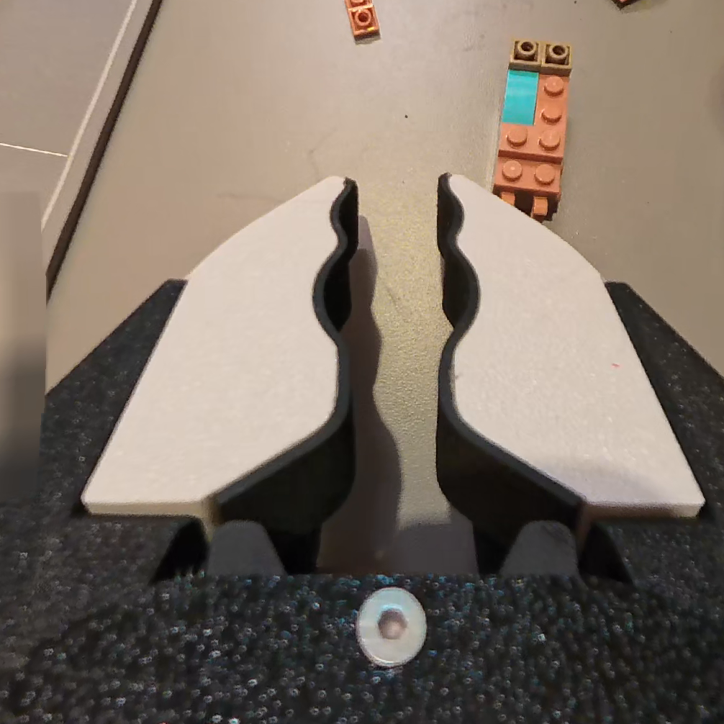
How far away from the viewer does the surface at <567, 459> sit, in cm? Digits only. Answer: 7.0
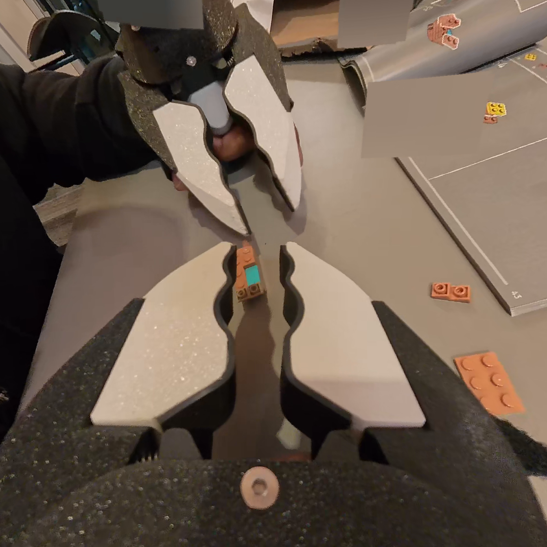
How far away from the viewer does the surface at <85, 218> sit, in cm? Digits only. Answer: 31.3
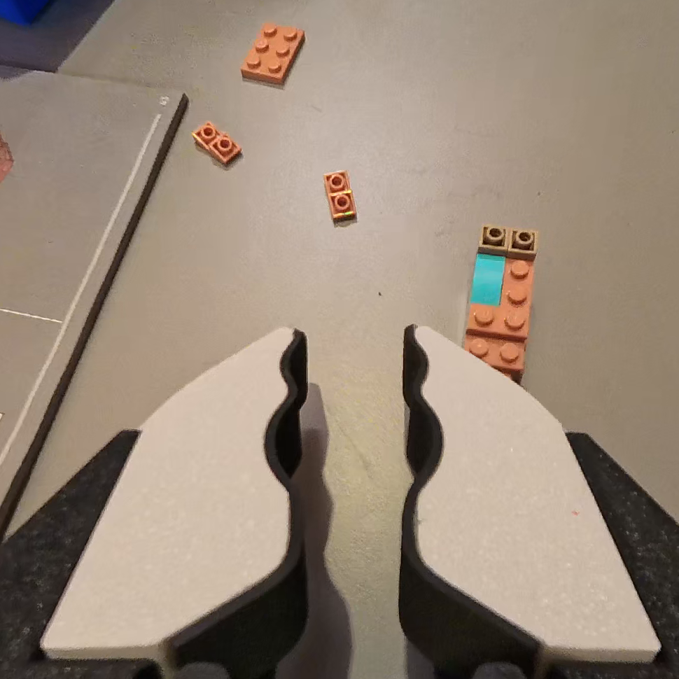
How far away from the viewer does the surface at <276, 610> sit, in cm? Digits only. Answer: 6.9
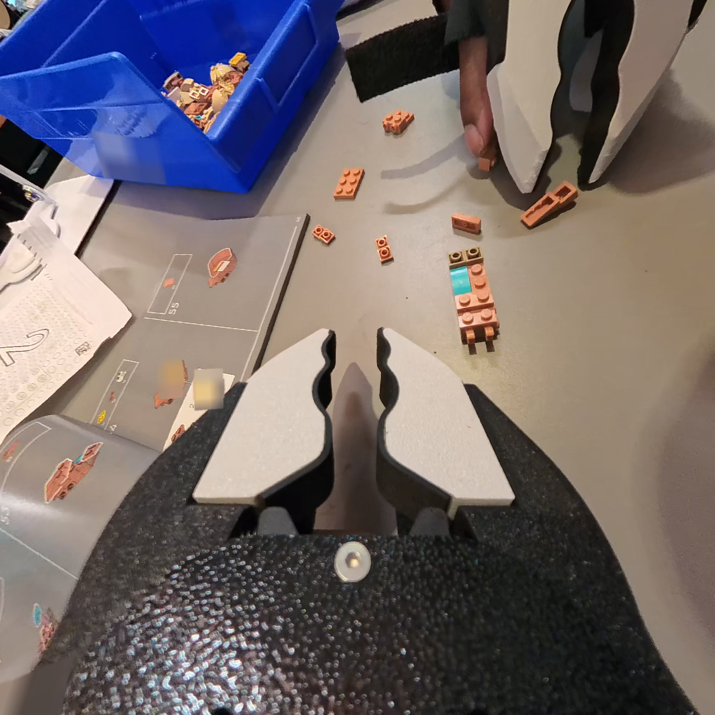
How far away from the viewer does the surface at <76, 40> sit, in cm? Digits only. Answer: 31.7
